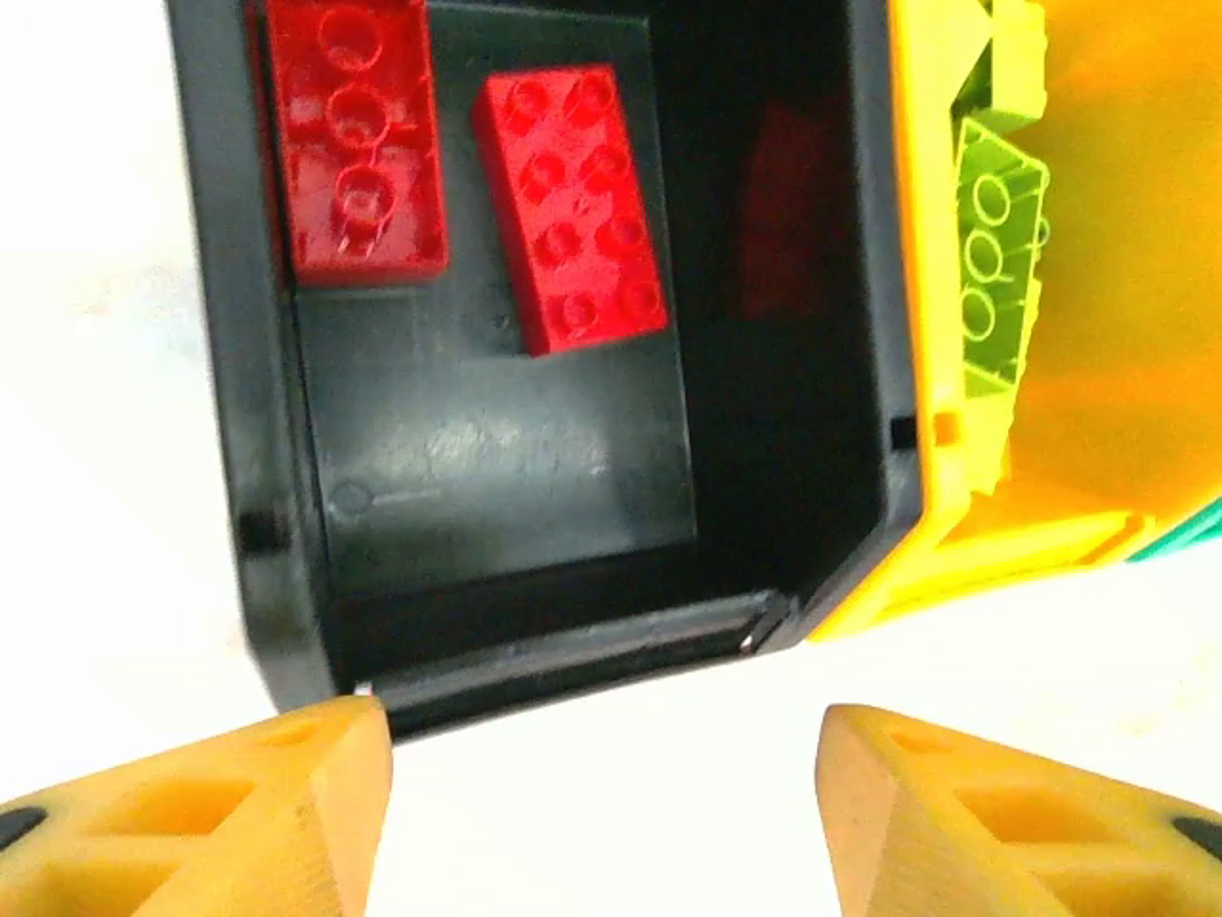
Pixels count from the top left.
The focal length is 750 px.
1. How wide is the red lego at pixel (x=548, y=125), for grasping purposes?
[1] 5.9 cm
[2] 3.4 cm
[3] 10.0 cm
2
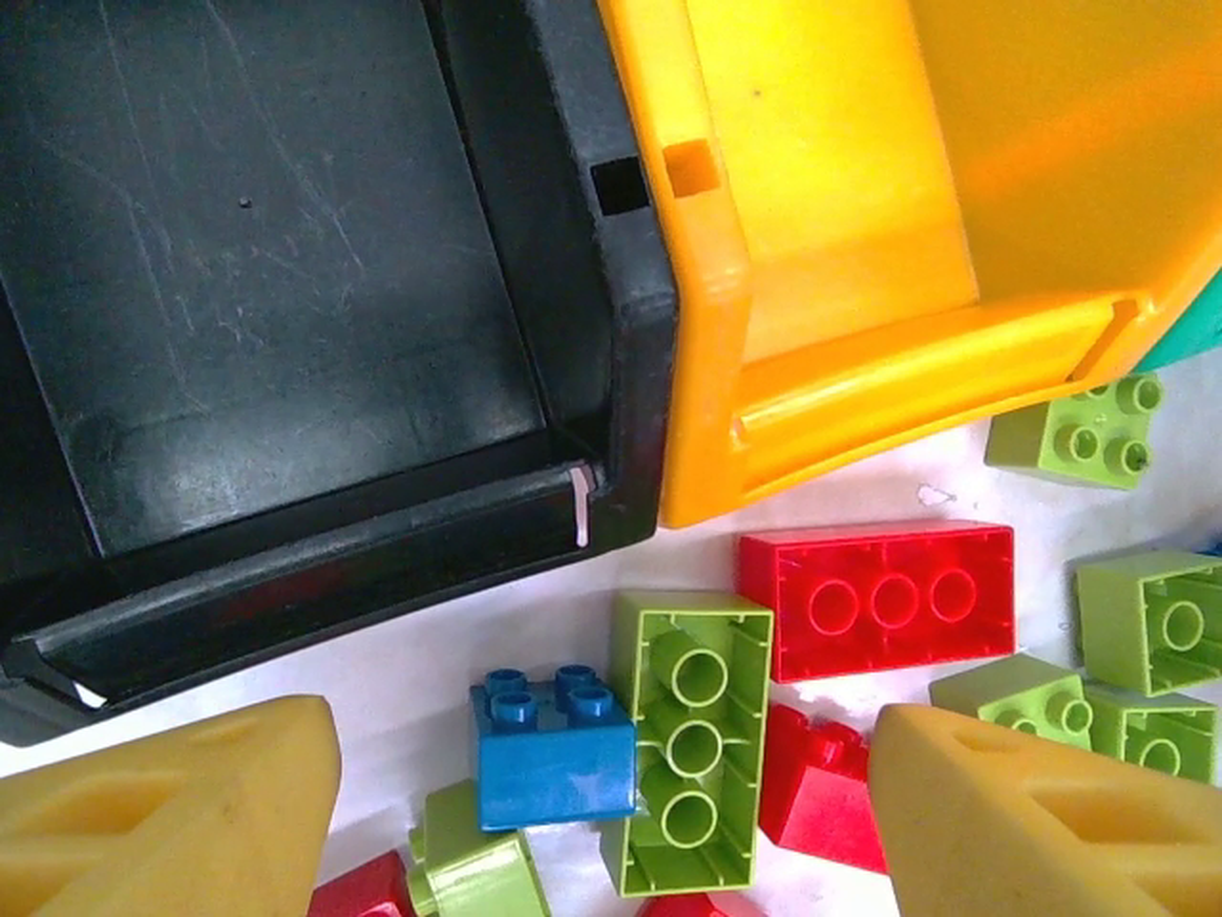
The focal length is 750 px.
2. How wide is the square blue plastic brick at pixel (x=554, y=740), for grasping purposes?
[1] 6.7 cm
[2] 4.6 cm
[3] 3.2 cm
3
